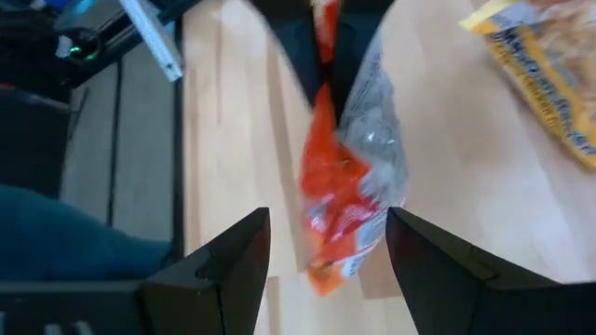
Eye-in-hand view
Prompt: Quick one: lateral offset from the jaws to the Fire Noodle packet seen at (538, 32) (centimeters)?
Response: Roughly 12.9 centimeters right for the Fire Noodle packet seen at (538, 32).

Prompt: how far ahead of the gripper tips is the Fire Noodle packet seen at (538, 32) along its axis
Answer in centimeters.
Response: I'd say 9.8 centimeters.

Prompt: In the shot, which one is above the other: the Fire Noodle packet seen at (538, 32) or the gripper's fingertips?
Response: In the shot, the Fire Noodle packet seen at (538, 32) is above the gripper's fingertips.

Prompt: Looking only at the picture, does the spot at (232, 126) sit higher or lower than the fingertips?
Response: The spot at (232, 126) is higher in the picture.

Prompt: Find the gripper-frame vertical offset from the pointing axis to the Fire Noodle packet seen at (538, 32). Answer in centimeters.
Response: For the arm to point straight at the Fire Noodle packet seen at (538, 32), its up/down shift in the end effector's frame is 7.0 centimeters up.

